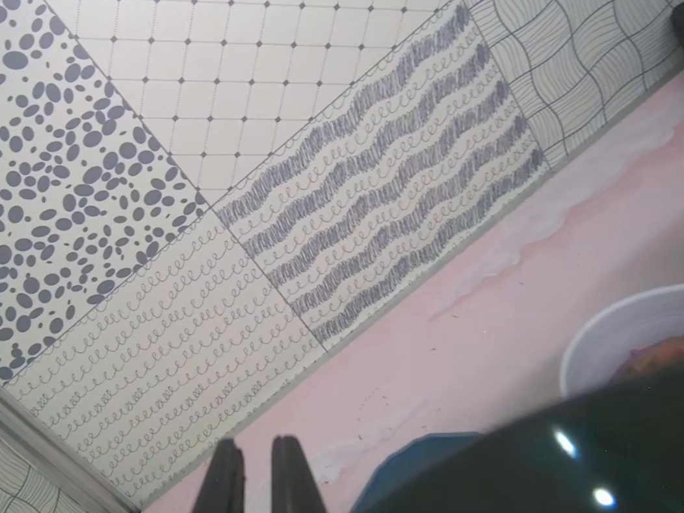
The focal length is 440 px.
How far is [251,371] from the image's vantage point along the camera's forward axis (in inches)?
25.97

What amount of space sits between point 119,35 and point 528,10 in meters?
0.530

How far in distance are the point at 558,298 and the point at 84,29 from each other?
1.953ft

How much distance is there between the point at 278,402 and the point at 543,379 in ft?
1.124

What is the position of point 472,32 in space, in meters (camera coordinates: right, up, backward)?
(0.166, 0.279, -0.599)

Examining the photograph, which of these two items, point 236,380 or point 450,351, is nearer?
point 450,351

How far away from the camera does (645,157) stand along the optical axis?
0.592 m

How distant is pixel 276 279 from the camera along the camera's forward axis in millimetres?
624

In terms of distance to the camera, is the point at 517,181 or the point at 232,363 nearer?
the point at 232,363

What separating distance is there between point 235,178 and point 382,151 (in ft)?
0.670

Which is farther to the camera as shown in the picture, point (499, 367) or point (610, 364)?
point (499, 367)

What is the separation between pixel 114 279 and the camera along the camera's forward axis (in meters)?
0.551

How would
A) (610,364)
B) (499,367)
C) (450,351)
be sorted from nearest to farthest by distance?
(610,364)
(499,367)
(450,351)

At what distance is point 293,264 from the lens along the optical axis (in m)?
0.625

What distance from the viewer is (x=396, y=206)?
0.646 m

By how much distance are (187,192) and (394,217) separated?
29.4 cm

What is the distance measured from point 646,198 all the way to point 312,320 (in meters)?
0.416

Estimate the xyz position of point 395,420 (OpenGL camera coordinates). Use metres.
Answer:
(0.051, -0.165, -0.515)

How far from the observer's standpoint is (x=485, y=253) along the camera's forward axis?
24.74 inches

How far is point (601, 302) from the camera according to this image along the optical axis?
0.484 m

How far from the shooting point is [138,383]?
0.611m

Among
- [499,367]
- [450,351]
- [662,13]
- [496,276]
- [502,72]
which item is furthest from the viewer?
[662,13]

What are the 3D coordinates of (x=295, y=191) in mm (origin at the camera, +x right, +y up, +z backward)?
(-67, 84, -591)
